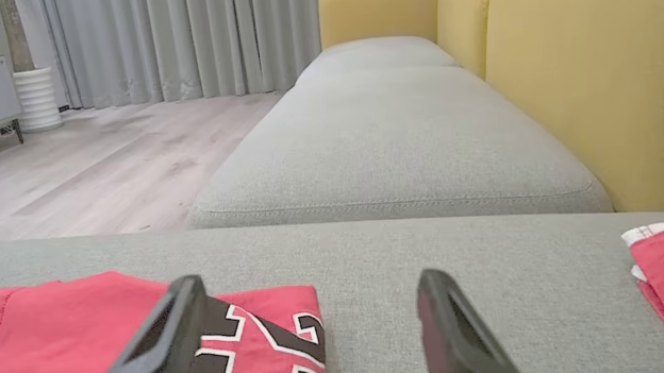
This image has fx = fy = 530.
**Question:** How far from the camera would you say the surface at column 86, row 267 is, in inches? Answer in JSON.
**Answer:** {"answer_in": 16.8}

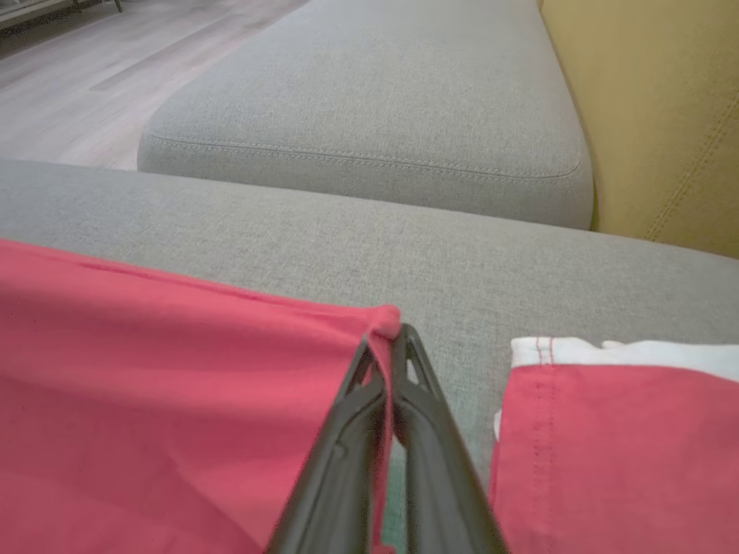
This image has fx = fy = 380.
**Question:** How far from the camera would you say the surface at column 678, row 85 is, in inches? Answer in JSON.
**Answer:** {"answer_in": 12.6}

